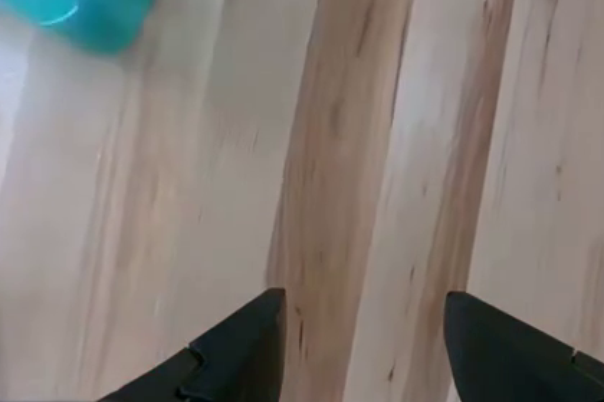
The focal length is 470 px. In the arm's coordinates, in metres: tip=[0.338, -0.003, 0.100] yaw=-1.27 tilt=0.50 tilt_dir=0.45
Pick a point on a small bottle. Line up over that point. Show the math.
Small bottle: at (89, 5)
Spot straight below the gripper: (373, 310)
Error right in the picture ≈ -0.122 m
Error up in the picture ≈ 0.132 m
Picture right, in the arm's axes = (cos(yaw), sin(yaw)) = (cos(-1.27), sin(-1.27)) = (0.296, -0.955)
Picture up, in the arm's axes = (-sin(yaw), cos(yaw)) = (0.955, 0.296)
Move = error right × picture right + error up × picture up = -0.122 × (0.296, -0.955) + 0.132 × (0.955, 0.296) = (0.090, 0.156) m
Goal = tip + move = (0.338, -0.003) + (0.090, 0.156) = (0.428, 0.153) m
Length of the move = √(0.090² + 0.156²) = 0.180 m
Lined up before moving (within 0.02 m)? 0.180 ≥ 0.02, so no
